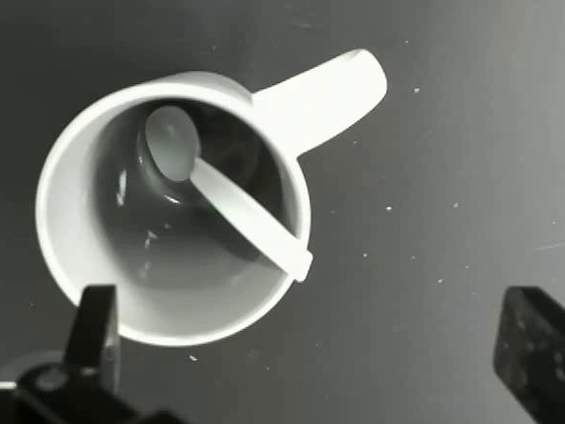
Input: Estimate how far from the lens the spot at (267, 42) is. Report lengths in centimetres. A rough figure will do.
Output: 33 centimetres
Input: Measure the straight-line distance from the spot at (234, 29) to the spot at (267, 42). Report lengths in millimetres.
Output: 16 millimetres
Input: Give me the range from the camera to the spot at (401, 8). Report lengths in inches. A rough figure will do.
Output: 13 inches
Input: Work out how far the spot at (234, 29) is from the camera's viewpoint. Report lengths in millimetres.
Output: 325 millimetres
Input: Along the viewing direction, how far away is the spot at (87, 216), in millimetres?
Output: 252 millimetres
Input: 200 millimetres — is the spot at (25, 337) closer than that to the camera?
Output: no
